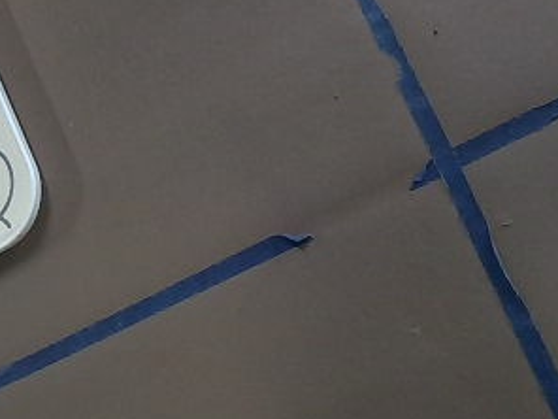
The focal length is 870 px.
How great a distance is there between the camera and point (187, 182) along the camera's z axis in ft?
1.452

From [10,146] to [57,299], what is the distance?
0.288ft

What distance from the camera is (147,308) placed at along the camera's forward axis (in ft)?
1.462

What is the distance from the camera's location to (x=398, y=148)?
16.25 inches

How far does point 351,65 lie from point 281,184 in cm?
6.6

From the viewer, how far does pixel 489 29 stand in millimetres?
404

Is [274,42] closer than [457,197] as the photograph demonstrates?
No

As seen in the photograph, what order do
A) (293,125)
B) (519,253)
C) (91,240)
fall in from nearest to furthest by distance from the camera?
1. (519,253)
2. (293,125)
3. (91,240)

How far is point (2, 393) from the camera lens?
46.8cm

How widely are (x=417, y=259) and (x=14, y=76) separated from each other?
0.790ft

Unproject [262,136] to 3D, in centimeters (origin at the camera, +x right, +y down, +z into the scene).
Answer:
(-0.8, -3.6, 43.3)

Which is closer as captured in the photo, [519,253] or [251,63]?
[519,253]

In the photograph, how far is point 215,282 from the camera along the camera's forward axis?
435 millimetres

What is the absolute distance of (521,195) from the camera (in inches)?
15.57

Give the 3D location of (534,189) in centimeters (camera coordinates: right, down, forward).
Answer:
(11.4, -0.9, 39.4)

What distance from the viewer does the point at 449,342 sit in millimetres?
401

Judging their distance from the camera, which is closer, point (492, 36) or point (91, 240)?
point (492, 36)

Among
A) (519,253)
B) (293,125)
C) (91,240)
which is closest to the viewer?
(519,253)

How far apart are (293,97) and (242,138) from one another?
0.033 meters

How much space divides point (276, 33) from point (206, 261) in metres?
0.119

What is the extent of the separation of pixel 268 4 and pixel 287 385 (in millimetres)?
188

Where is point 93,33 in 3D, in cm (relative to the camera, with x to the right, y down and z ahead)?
(-9.9, -9.4, 46.3)

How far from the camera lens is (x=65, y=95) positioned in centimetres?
46.6
